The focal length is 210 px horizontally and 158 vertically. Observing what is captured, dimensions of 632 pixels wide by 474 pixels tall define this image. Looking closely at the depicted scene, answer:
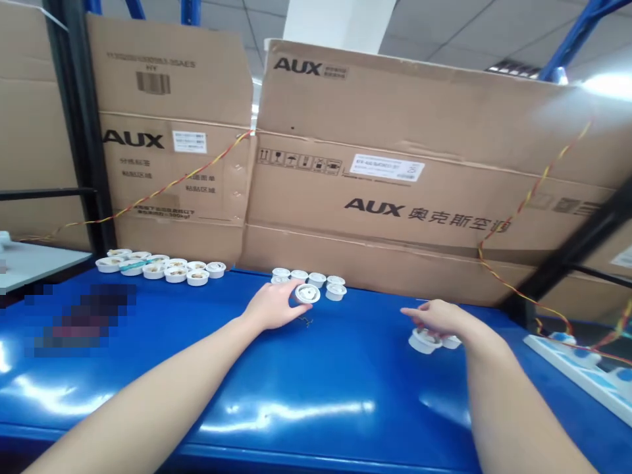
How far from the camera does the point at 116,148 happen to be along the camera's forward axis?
15.27 inches

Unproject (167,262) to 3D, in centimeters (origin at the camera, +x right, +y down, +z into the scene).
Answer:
(-38.1, 8.8, 48.7)

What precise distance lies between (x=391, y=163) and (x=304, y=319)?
0.46m

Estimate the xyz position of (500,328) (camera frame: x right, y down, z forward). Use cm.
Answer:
(48.8, 32.7, 63.7)

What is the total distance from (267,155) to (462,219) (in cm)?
47.7

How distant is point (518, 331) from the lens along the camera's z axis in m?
0.64

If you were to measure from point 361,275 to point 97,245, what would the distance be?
0.70 meters

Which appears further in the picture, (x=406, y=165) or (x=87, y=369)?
(x=406, y=165)

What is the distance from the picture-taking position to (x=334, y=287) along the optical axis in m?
0.53

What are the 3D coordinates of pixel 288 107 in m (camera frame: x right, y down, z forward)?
(-0.058, -0.340, 0.413)

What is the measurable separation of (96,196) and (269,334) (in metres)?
0.55

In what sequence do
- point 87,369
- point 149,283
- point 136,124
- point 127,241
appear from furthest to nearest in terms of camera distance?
point 127,241 → point 149,283 → point 136,124 → point 87,369

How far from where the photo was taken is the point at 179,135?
0.39 m

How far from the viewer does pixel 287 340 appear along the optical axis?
356 millimetres

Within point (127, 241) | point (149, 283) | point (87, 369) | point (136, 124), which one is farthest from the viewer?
point (127, 241)

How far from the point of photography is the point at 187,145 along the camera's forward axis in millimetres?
400

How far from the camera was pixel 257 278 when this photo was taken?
1.941 feet

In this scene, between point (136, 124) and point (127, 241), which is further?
point (127, 241)

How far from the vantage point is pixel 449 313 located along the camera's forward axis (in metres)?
0.37

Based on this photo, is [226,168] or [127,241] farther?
[127,241]

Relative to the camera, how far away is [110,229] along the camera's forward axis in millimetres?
470

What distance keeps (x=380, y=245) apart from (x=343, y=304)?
21.3 centimetres

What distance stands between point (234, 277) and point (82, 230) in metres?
0.40
